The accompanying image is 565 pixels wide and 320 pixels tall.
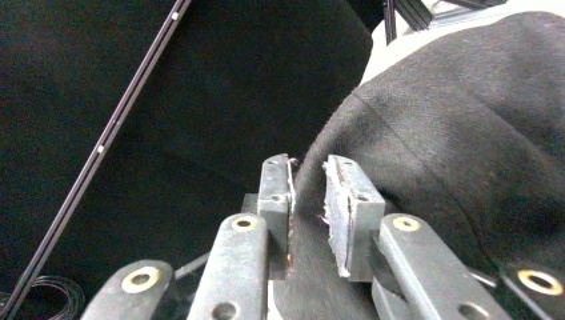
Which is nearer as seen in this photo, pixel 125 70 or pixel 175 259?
pixel 125 70

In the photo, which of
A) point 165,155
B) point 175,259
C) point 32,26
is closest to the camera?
point 32,26

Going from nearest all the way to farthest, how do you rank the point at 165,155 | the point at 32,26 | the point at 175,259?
the point at 32,26 < the point at 165,155 < the point at 175,259

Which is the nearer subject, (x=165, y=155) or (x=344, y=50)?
(x=165, y=155)

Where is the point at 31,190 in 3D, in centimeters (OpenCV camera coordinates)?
(-84.1, 10.2, 96.4)

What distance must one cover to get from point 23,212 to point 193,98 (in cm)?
69.4

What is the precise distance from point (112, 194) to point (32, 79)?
0.447 meters

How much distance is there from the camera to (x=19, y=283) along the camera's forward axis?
3.218 ft

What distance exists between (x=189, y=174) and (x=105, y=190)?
0.307m

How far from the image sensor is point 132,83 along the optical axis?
98.0 cm

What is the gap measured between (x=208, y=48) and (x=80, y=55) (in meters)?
0.414

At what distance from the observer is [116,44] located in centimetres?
94.9

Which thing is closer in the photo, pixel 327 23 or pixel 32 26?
pixel 32 26

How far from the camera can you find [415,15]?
1.486 meters

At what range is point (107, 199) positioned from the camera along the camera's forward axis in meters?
1.086

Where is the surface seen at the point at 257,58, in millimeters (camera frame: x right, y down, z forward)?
(-99, -417, 1186)

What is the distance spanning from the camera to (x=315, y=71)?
4.321 ft

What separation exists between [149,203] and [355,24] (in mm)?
1207

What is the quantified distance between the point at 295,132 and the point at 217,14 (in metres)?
0.584

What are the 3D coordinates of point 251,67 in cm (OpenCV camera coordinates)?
(-12.6, -37.7, 118.3)

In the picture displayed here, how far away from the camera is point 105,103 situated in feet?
3.217

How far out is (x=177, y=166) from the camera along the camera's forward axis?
1164mm

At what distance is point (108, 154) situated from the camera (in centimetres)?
104.3
